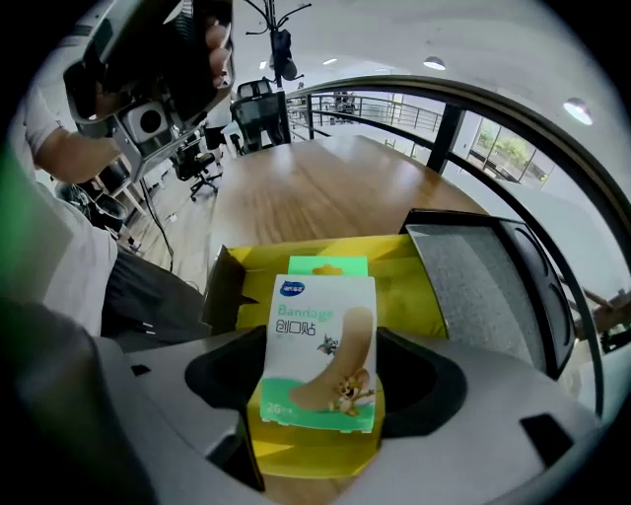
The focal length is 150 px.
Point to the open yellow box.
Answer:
(419, 286)

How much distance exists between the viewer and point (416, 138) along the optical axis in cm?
40.8

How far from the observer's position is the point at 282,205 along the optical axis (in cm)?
26.9

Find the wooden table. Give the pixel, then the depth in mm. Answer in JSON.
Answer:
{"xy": [315, 192], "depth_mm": 286}

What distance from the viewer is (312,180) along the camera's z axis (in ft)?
1.020

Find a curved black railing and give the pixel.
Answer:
(513, 128)

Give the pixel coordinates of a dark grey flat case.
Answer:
(483, 286)

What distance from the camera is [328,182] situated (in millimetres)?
305
